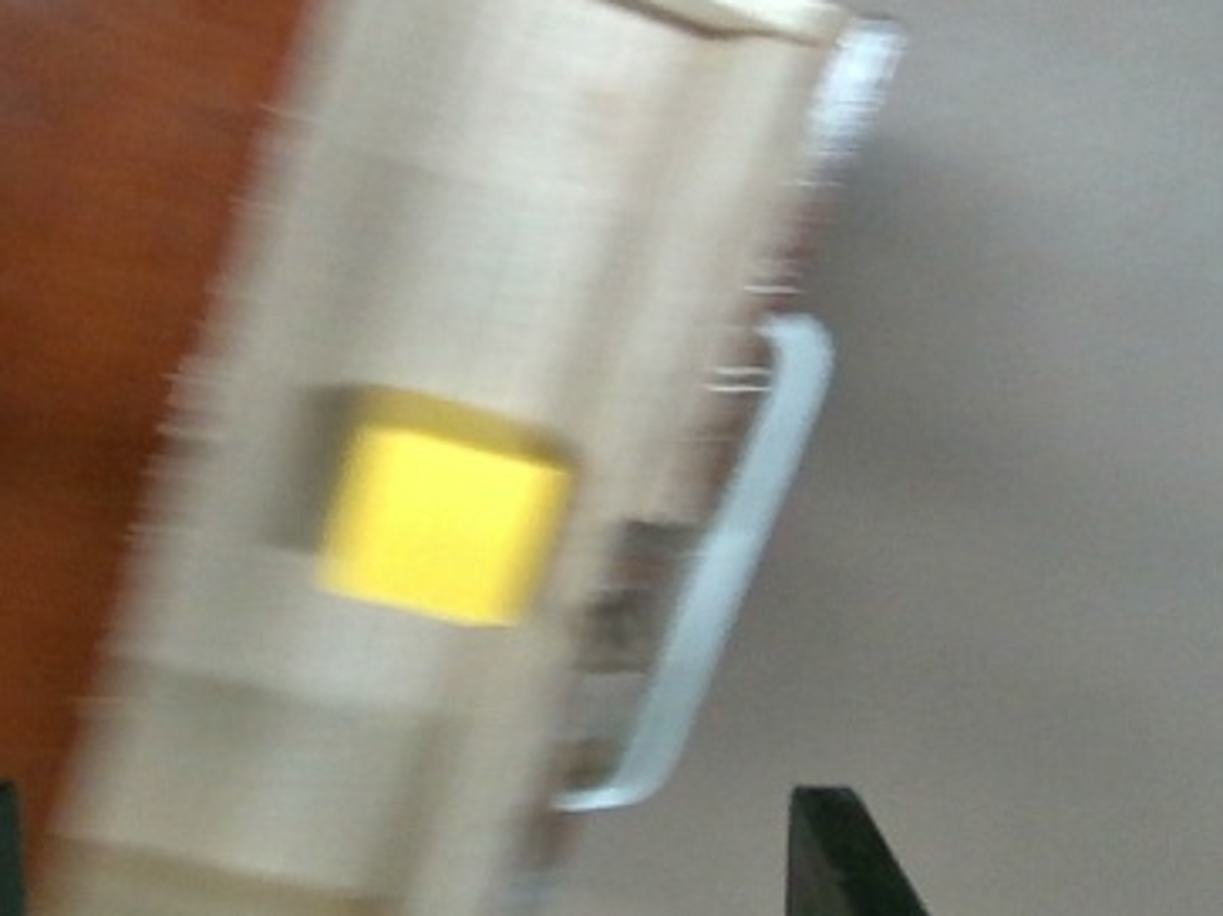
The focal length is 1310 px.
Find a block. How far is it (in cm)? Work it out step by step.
Location: (446, 506)
Endpoints: (417, 615), (468, 413)
Apparent size = √((468 − 417)² + (615 − 413)²) = 208 px
True size ≈ 5.8 cm
Distance = focal length × true size ÷ apparent size = 1310 × 5.8 ÷ 208 = 36.5 cm
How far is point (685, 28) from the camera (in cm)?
37.2
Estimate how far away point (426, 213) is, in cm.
37.9
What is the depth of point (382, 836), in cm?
42.4
